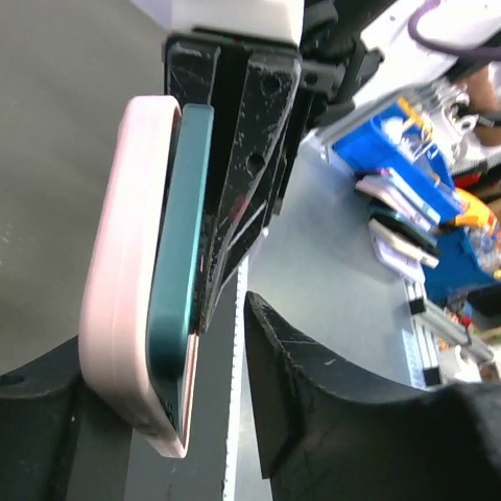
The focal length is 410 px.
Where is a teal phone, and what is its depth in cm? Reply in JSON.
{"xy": [171, 296], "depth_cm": 7.6}
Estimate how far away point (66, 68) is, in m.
0.421
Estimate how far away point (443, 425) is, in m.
0.036
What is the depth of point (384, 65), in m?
0.358
